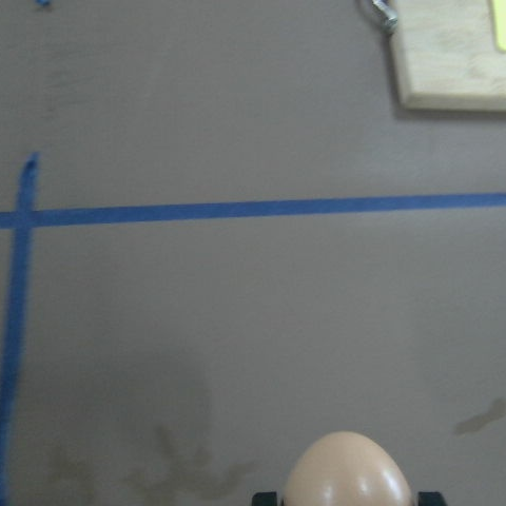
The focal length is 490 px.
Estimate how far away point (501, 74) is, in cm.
34.8
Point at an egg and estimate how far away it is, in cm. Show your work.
Position in the image: (345, 469)
Edges: (293, 469), (399, 469)
Size in the image = 399 - 293 = 106 px
Real size ≈ 3.6 cm
Distance = focal length × real size / size in the image = 490 × 3.6 / 106 = 16.6 cm
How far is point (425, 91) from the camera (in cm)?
33.1
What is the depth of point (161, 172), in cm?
29.6
